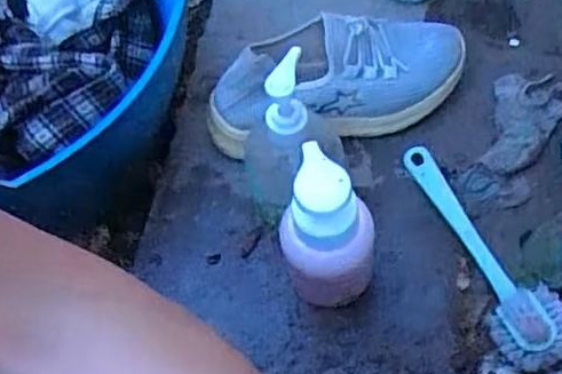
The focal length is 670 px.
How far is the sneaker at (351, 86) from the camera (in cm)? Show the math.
Opposite edges: (208, 100), (465, 57)
True size parallel to the image plane ~ 22.5 cm
Apparent size = sqrt((465 - 208)**2 + (100 - 57)**2) = 261 px
Depth = focal length * true size / apparent size = 670 * 22.5 / 261 = 57.8 cm
